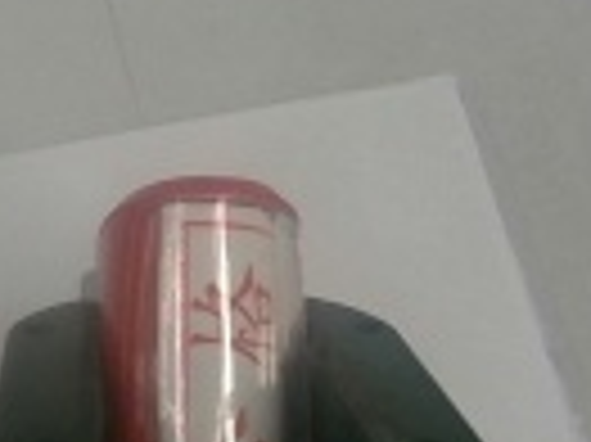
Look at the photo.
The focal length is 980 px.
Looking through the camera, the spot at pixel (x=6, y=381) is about 3.4 inches away.
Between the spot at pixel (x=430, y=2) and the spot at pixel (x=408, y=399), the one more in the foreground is the spot at pixel (x=408, y=399).
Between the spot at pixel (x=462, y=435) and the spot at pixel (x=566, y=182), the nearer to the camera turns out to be the spot at pixel (x=462, y=435).
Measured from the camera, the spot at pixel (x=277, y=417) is 3.6 inches away.
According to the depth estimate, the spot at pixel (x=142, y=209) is 3.9 inches from the camera.
